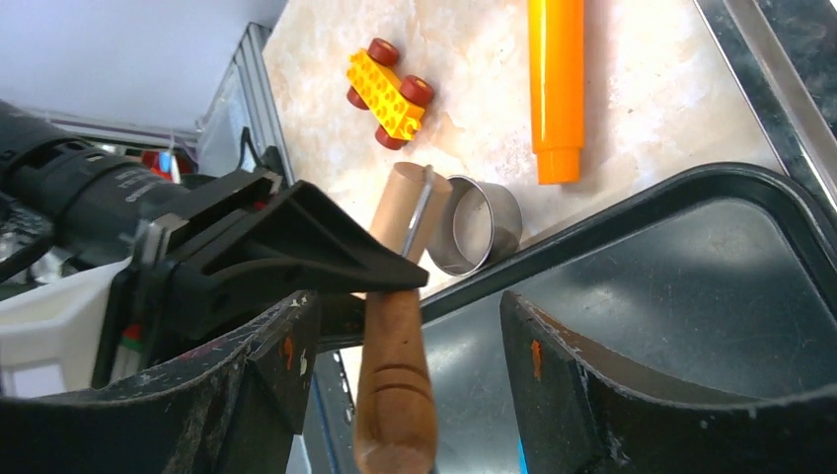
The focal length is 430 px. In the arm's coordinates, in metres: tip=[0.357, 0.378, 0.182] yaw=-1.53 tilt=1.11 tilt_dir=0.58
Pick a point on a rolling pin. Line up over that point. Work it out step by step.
Rolling pin: pixel (396, 407)
Going straight down, the gripper lands at: (598, 276)
Offset right in the image ≈ -0.002 m
Offset up in the image ≈ -0.038 m
Image right, in the arm's axes = (cos(yaw), sin(yaw)) = (cos(-1.53), sin(-1.53)) = (0.041, -0.999)
Image up, in the arm's axes = (-sin(yaw), cos(yaw)) = (0.999, 0.041)
Move = offset right × image right + offset up × image up = -0.002 × (0.041, -0.999) + (-0.038) × (0.999, 0.041) = (-0.038, 0.000) m
Target = tip + move = (0.357, 0.378) + (-0.038, 0.000) = (0.319, 0.378) m
Length of the move = √((-0.038)² + 0.000²) = 0.038 m
Lined up before the move (within 0.02 m)? 0.038 ≥ 0.02, so no
